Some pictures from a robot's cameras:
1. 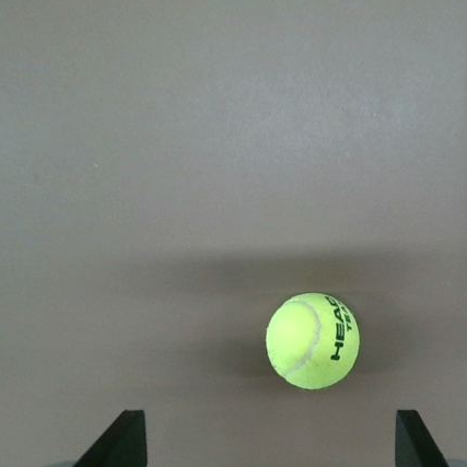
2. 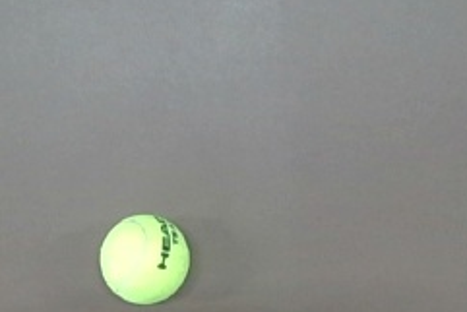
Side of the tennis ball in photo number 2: left.
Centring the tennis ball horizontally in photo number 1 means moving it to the left.
